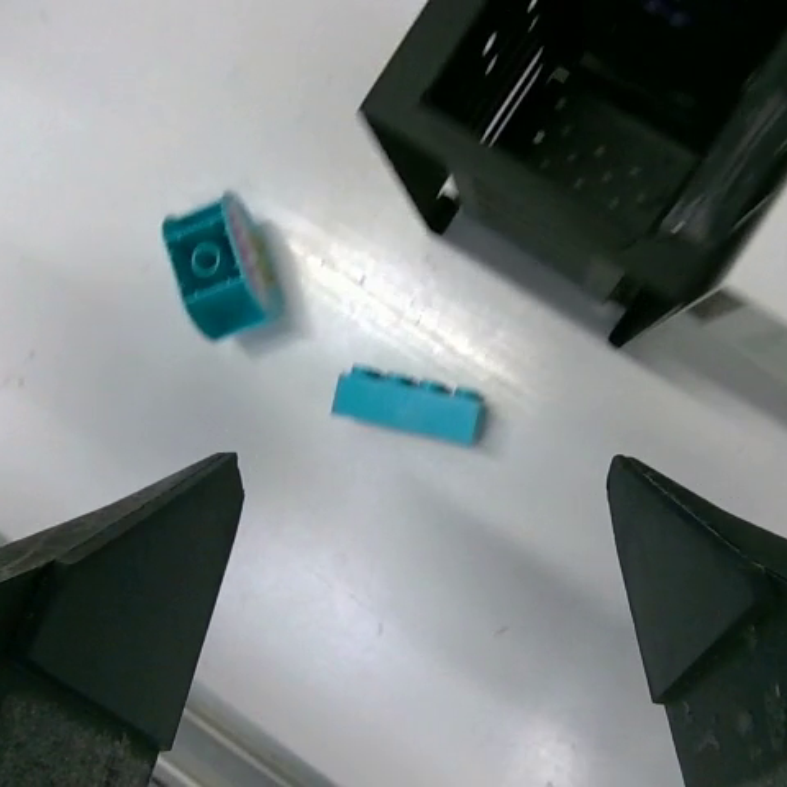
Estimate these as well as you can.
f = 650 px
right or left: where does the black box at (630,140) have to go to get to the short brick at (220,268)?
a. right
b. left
b. left
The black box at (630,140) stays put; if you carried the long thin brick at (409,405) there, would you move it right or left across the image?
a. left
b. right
b. right
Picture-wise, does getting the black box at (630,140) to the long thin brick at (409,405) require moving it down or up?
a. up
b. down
b. down
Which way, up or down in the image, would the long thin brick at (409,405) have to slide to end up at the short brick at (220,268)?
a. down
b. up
b. up
